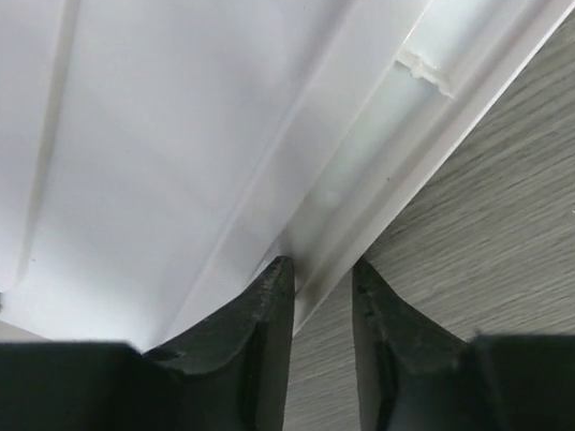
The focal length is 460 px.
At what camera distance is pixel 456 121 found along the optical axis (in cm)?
11.1

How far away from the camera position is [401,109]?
0.371 ft

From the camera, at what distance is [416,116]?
0.113m

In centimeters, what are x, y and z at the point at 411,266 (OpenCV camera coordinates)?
(3.9, 1.6, 14.3)

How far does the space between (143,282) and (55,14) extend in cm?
9.1

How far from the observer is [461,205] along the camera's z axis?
0.415 ft

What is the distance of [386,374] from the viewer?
0.226 feet

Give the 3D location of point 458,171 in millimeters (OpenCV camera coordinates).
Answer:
(46, -12, 120)

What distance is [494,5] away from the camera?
0.095 m

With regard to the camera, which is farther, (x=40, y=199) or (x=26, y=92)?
(x=40, y=199)

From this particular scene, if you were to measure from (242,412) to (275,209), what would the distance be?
2.95 inches

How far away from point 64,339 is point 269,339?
147 mm

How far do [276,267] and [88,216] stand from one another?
0.067m

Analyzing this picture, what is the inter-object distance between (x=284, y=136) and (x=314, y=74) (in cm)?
1.9

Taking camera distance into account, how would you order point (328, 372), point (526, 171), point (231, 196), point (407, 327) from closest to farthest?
point (407, 327), point (526, 171), point (231, 196), point (328, 372)

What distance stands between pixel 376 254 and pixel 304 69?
0.202ft

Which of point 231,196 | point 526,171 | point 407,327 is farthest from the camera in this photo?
point 231,196

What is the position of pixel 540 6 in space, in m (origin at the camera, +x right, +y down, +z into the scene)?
(0.054, -0.044, 0.093)

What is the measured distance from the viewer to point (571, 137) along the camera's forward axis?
109 millimetres

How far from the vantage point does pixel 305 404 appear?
20.2 cm

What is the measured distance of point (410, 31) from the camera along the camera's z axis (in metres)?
0.101

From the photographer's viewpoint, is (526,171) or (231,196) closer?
(526,171)

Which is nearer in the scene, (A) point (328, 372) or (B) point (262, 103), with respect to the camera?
(B) point (262, 103)
